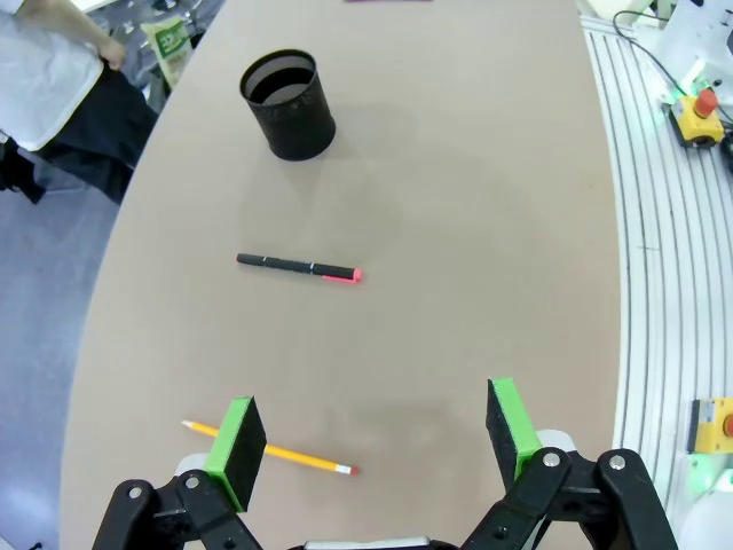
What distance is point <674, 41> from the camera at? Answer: 515 millimeters.
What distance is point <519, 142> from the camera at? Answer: 431 millimeters.
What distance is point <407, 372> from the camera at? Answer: 374 millimeters.
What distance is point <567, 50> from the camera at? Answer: 468 millimeters.
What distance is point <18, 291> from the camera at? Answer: 1647 millimeters.
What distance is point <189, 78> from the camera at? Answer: 537 millimeters.
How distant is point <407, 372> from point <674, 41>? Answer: 753 millimeters.
